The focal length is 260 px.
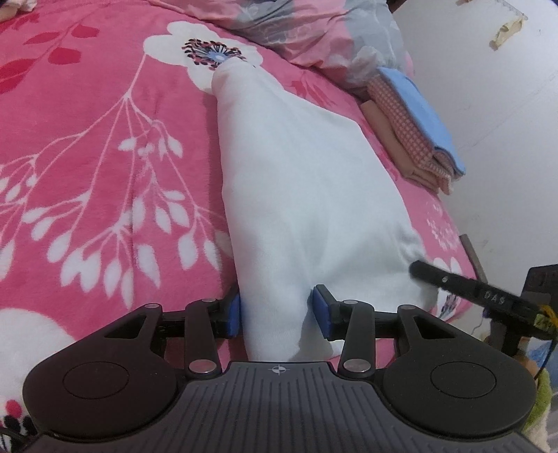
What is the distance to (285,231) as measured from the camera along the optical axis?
148 millimetres

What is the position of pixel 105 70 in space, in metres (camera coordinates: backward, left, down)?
(-0.191, 0.184, -0.169)

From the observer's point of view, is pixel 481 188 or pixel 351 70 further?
pixel 481 188

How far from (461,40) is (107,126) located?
76.23 inches

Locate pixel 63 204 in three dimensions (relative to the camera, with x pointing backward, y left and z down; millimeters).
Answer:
(-116, 130, -16)

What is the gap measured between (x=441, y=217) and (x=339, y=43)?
0.49 metres

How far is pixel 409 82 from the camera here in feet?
1.87

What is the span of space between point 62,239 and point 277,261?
0.12 meters

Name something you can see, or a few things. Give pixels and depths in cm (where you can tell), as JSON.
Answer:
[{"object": "white garment", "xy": [307, 194]}, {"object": "pink floral blanket", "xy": [104, 156], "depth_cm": 14.8}]

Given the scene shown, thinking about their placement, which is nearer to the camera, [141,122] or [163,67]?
[141,122]

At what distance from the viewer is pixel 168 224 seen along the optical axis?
0.508ft

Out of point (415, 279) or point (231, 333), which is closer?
point (231, 333)

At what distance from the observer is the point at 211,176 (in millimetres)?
198

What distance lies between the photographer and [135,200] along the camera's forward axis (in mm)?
141

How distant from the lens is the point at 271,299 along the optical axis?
12.7 centimetres

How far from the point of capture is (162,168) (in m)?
0.17

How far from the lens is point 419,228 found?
1.340 feet

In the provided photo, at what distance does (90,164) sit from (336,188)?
0.19 m
